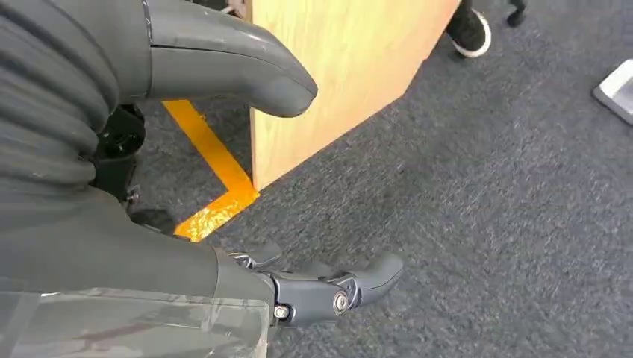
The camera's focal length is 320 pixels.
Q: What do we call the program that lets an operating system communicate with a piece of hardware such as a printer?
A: A device driver
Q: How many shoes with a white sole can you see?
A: There is one shoe with a white sole.
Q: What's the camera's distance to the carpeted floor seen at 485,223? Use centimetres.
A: 82.7cm
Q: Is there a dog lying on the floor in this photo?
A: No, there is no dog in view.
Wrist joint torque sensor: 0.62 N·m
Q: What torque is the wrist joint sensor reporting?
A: 0.62 N·m
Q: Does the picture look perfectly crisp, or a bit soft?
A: A bit soft
